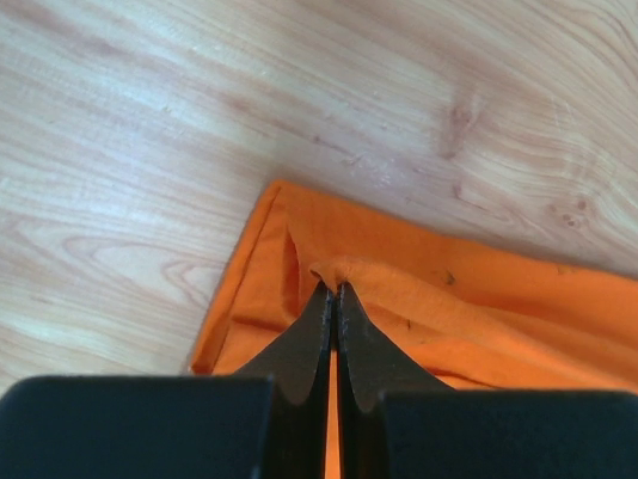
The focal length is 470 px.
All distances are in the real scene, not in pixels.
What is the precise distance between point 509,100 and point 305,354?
186mm

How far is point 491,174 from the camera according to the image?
0.233m

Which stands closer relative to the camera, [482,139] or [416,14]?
[416,14]

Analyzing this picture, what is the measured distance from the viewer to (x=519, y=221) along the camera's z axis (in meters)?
0.246

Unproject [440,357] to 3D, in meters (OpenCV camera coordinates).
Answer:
(0.066, 0.064, 0.251)

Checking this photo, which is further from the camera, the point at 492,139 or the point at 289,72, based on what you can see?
the point at 492,139

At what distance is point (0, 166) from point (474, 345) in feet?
0.777

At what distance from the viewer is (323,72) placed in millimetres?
201

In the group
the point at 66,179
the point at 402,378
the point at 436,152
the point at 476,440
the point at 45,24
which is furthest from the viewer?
the point at 436,152

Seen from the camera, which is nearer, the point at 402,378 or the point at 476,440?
the point at 476,440

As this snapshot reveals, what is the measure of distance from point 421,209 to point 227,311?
108 mm

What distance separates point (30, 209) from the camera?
0.199 m

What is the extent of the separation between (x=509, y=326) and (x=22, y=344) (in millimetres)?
241

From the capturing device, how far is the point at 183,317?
0.229 metres

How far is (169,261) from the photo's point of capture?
21.8 cm

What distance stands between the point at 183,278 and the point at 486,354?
16.6 centimetres

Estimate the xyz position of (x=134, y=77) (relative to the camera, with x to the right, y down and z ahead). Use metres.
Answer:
(-0.074, -0.065, 0.188)

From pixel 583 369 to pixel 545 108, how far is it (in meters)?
0.156

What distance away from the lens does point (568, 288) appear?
25.6 centimetres

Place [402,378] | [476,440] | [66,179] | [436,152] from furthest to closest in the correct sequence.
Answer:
[436,152] > [66,179] > [402,378] > [476,440]

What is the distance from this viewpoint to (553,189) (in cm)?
24.3

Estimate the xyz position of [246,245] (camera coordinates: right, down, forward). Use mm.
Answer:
(-34, 3, 220)

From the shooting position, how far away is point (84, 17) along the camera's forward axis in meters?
0.178
